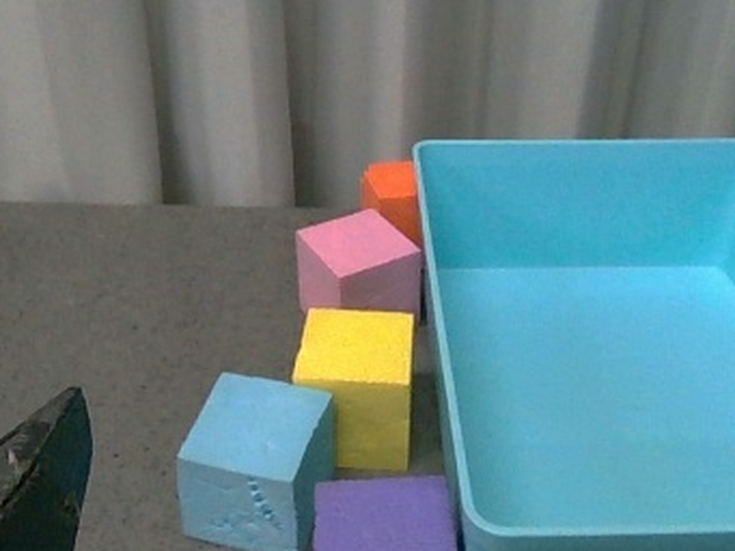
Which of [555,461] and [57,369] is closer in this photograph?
[555,461]

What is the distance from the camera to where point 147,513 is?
1.475 ft

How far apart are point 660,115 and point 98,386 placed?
49.4 cm

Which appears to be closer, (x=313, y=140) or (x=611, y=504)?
(x=611, y=504)

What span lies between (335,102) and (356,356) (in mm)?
310

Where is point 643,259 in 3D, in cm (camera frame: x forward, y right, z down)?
(63.7, 20.4, -1.2)

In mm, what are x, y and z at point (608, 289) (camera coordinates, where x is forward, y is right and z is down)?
(613, 171, 9)

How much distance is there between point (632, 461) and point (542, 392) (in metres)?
0.068

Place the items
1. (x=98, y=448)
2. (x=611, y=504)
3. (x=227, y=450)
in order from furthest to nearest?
(x=98, y=448) → (x=611, y=504) → (x=227, y=450)

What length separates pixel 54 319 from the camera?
584mm

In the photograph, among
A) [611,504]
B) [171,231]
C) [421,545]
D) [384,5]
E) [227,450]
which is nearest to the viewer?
[421,545]

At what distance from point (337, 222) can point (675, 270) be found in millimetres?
259

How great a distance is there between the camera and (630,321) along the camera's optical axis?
1.904 feet

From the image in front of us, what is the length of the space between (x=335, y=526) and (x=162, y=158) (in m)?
0.440

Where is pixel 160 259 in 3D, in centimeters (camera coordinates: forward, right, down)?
(65.0, -15.7, -1.3)

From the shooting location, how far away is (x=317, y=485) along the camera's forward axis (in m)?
0.389

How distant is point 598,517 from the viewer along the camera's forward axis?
445 millimetres

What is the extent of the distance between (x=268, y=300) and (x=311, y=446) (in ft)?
0.671

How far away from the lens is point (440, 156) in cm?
59.2

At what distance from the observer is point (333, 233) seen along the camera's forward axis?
553 mm

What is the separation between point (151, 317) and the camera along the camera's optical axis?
1.924ft

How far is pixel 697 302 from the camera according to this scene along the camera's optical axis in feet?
1.968

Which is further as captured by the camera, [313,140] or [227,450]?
[313,140]
